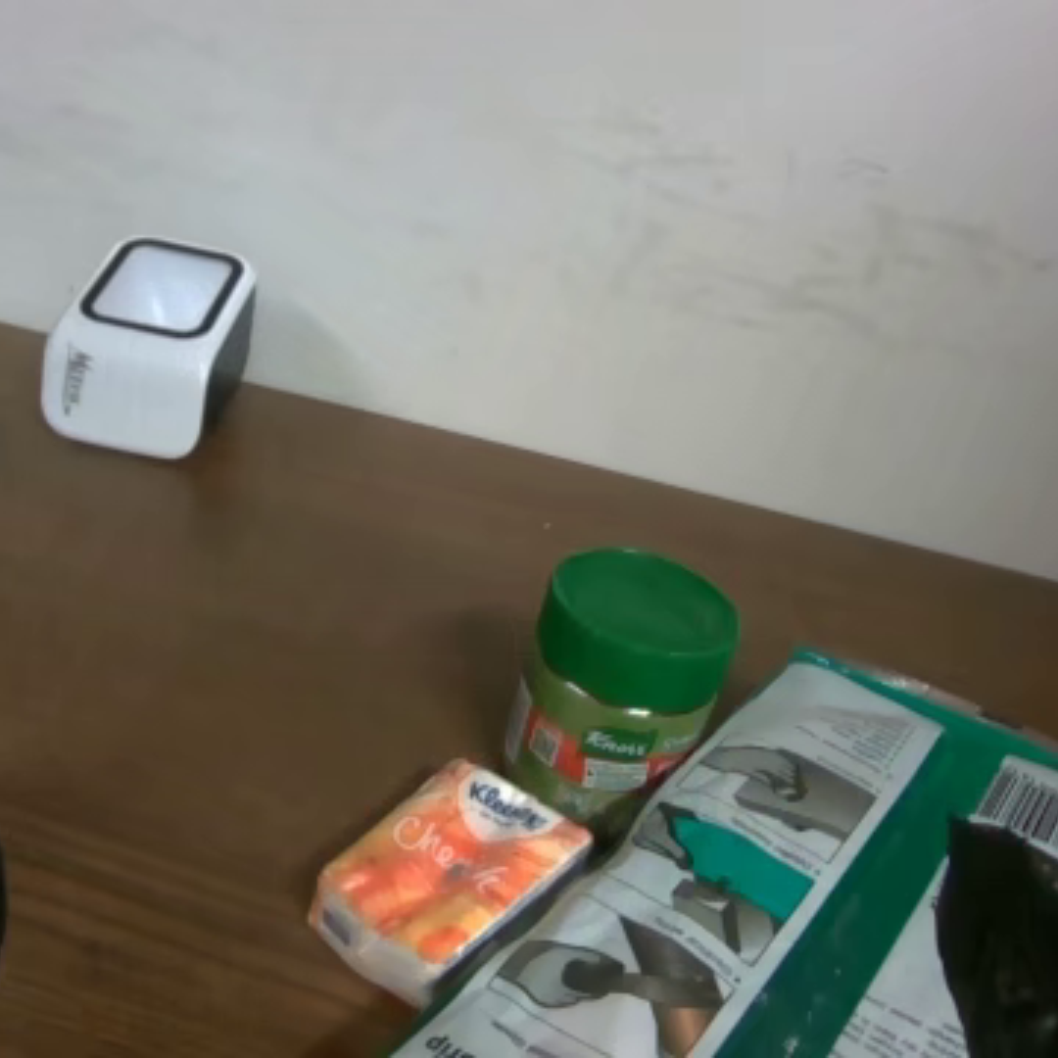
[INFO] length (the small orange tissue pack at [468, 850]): 7.7 centimetres
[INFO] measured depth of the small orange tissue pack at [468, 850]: 29.0 centimetres
